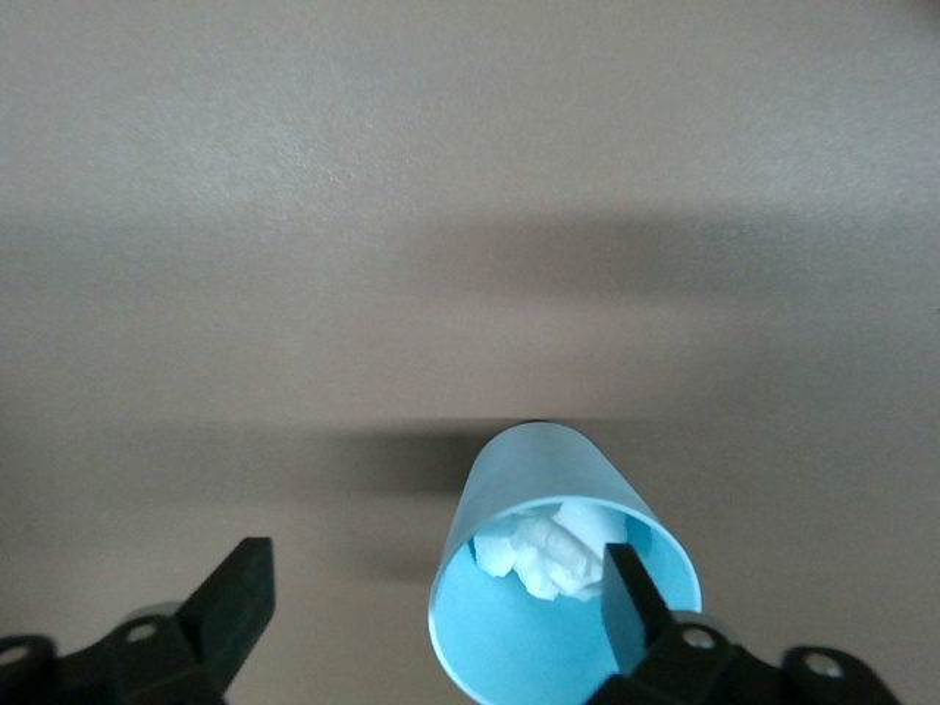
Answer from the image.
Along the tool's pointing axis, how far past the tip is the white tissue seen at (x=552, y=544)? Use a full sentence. Only counting the approach direction, the white tissue seen at (x=552, y=544) is forward of the fingertip plane by 30 millimeters.
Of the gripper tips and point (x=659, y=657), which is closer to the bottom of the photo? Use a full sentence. Point (x=659, y=657) is nearer the bottom of the photo than the gripper tips.
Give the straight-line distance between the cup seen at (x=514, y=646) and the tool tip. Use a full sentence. Measured at the fingertips, my distance to the cup seen at (x=514, y=646) is 53 millimeters.
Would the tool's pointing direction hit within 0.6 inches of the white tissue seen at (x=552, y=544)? no
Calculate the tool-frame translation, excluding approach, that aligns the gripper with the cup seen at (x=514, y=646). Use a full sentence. The sideways and vertical offset from the gripper's axis to the cup seen at (x=514, y=646) is 24 millimeters to the right and 39 millimeters down.
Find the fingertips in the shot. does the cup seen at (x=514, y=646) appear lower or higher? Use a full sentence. In the shot, the cup seen at (x=514, y=646) appears lower than the fingertips.
